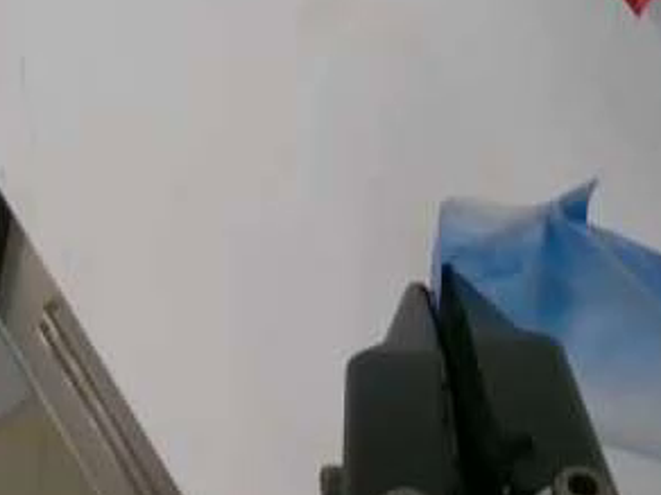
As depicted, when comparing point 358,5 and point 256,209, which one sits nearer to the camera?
point 358,5

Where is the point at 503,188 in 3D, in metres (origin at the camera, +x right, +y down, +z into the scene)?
(0.131, -0.032, 0.548)

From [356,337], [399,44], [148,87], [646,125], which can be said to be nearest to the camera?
[646,125]

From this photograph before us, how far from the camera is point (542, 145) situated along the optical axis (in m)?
0.519

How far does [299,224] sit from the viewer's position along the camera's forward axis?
0.698m

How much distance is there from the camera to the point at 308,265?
2.312ft

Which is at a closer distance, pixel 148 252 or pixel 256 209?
pixel 256 209

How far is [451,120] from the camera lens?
56.3 centimetres

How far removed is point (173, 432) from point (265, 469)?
0.555ft

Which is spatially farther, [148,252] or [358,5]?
[148,252]

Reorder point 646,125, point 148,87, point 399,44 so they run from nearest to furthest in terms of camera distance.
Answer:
point 646,125
point 399,44
point 148,87

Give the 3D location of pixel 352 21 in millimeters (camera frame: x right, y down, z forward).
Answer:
(18, -135, 599)

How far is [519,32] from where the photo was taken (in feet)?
1.668

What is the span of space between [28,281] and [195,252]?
372.7 cm

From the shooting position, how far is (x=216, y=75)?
2.350ft

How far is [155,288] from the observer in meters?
0.880

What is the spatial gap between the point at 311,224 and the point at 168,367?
1.041ft

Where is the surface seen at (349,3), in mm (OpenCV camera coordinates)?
(16, -145, 597)

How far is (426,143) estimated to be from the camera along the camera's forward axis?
22.90 inches

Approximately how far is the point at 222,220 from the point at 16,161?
39.6 centimetres

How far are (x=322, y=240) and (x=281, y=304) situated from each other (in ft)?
0.284

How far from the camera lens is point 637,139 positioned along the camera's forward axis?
0.475 meters

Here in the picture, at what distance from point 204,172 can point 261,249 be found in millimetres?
87
